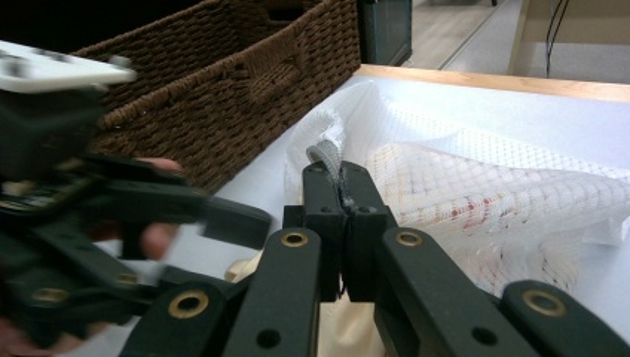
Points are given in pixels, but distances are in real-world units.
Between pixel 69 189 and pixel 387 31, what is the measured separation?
5.962 feet

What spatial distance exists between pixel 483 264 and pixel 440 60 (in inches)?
79.23

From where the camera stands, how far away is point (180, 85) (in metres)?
0.26

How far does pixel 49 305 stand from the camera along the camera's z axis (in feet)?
0.33

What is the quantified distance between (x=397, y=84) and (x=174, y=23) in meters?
0.35

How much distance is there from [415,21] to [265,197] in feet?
9.12

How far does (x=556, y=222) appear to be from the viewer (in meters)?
0.20

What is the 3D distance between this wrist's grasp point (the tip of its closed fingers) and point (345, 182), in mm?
14

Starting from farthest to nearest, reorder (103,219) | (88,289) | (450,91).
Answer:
(450,91) → (103,219) → (88,289)

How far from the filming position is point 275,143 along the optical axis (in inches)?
15.06

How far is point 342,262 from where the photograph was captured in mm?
85

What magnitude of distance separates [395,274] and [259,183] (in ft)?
0.91

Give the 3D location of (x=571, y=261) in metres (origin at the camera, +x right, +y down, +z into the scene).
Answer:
(0.157, 0.051, 0.196)

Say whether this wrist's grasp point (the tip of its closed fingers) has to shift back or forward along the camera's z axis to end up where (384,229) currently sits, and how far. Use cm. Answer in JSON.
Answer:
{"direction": "back", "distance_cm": 3.2}

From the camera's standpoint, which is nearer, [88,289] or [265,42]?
[88,289]

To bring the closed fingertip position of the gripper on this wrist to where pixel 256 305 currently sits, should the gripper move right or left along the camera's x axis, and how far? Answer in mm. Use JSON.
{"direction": "left", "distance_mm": 18}

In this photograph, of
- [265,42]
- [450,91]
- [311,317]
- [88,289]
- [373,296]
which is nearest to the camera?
[311,317]

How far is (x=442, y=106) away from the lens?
380 mm

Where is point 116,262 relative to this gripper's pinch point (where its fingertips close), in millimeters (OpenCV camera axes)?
(-83, 25, 8)

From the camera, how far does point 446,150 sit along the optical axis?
1.032ft

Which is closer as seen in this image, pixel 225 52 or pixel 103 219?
pixel 103 219

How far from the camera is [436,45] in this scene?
2.13 meters

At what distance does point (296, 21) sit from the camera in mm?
355

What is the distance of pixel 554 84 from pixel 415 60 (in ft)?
5.74

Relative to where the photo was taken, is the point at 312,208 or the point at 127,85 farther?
the point at 127,85

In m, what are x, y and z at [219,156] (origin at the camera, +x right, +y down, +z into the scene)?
(-0.096, -0.021, 0.325)

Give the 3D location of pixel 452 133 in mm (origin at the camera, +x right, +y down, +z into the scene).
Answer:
(143, -47, 334)
